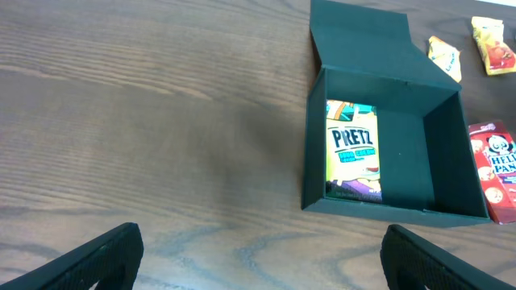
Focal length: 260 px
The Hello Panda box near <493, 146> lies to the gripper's right.
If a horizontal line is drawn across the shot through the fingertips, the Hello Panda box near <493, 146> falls above it.
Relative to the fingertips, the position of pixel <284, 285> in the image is lower.
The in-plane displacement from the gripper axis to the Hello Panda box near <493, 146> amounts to 34 cm right and 9 cm down.
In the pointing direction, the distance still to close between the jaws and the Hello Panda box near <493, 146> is 27 cm.
